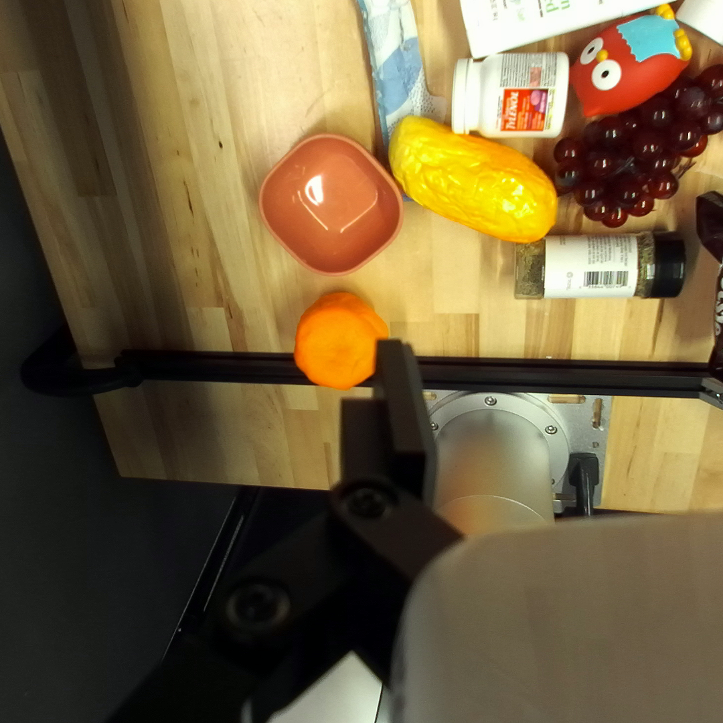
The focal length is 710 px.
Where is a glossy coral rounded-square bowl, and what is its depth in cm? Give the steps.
Pixel: (333, 201)
Endpoints: (283, 156), (379, 253)
Span in the image = sqrt((379 - 283)^2 + (253 - 156)^2) = 136 px
Actual span ≈ 9.6 cm
Distance = focal length * actual span / span in the image = 710 * 9.6 / 136 = 50.1 cm
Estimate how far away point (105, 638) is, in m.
0.77
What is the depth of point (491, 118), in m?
0.43
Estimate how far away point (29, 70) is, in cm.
52.7
